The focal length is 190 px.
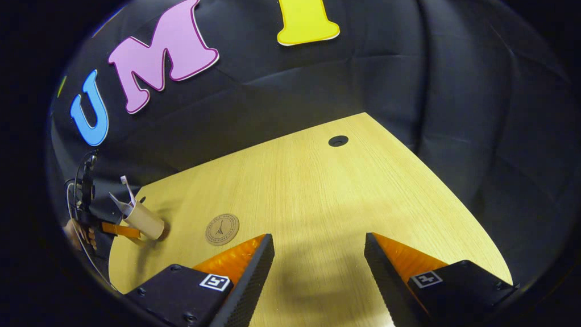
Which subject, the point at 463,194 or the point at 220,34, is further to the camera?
the point at 463,194

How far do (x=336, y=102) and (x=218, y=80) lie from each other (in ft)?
1.126

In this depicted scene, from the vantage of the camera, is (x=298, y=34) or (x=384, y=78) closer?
(x=298, y=34)

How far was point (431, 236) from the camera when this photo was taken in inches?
7.23

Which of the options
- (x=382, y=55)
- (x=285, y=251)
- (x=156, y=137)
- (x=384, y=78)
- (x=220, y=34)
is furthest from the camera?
(x=156, y=137)

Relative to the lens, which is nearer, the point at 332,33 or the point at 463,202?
the point at 332,33

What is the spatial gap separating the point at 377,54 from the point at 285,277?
610 millimetres

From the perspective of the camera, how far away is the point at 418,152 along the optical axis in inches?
21.09

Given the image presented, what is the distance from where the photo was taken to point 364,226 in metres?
0.249

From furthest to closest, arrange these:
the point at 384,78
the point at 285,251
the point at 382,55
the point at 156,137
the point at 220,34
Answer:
the point at 156,137, the point at 384,78, the point at 382,55, the point at 220,34, the point at 285,251

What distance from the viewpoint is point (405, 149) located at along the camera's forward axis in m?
0.343

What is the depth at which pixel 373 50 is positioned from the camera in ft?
1.226

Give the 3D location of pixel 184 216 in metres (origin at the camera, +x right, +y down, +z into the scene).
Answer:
(-0.281, 0.156, 0.402)

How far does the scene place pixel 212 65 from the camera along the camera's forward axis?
1.226 feet

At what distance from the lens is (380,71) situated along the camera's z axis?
16.37 inches

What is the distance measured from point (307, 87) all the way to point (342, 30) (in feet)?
0.689

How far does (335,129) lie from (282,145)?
0.163 m

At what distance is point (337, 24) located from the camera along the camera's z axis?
12.73 inches

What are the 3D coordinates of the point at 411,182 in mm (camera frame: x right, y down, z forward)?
(215, 41, 275)

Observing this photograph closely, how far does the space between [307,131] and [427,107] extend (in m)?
0.405

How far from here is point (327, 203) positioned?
31.2 cm

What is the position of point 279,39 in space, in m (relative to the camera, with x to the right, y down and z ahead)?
(-0.038, -0.343, 0.351)

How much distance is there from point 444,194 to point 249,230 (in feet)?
1.173
